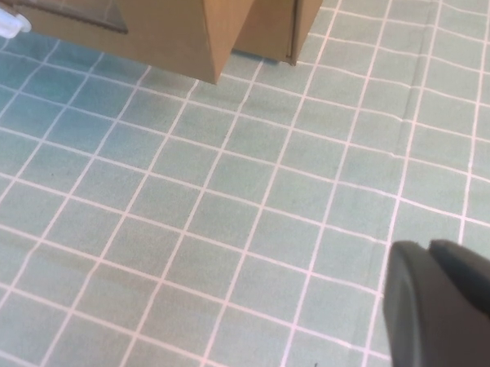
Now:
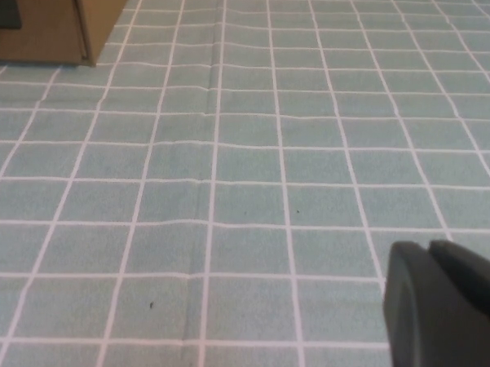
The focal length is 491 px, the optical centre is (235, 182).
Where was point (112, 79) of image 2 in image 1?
[309, 86]
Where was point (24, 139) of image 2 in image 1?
[226, 147]
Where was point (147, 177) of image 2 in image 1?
[328, 222]
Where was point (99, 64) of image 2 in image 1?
[298, 63]
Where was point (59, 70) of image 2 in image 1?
[262, 65]
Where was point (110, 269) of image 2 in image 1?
[286, 317]
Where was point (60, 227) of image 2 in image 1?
[249, 259]
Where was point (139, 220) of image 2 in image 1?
[314, 270]
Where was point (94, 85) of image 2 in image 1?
[291, 91]
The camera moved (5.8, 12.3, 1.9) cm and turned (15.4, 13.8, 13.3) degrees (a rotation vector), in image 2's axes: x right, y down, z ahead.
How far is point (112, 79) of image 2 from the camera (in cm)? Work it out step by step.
In image 1: (309, 86)
Lens distortion: small
Corrected for the turn = (309, 86) rotated by (-15.4, -13.8, -13.3) degrees = (182, 218)
Parallax in y = 218 − 79 = 139 px
Pixels from centre = 218 − 182 = 36 px
Depth = (focal length × move down − pixels from centre × move ahead) ÷ parallax = (491 × 12.3 − 36 × 1.9) ÷ 139 = (6039.3 − 68.4) ÷ 139 = 5970.9 ÷ 139 = 43.0 cm
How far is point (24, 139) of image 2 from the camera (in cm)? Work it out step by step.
In image 1: (226, 147)
Lens distortion: small
Corrected for the turn = (226, 147) rotated by (-15.4, -13.8, -13.3) degrees = (111, 298)
Parallax in y = 298 − 139 = 159 px
Pixels from centre = 298 − 182 = 116 px
Depth = (focal length × move down − pixels from centre × move ahead) ÷ parallax = (491 × 12.3 − 116 × 1.9) ÷ 159 = (6039.3 − 220.4) ÷ 159 = 5818.9 ÷ 159 = 36.6 cm
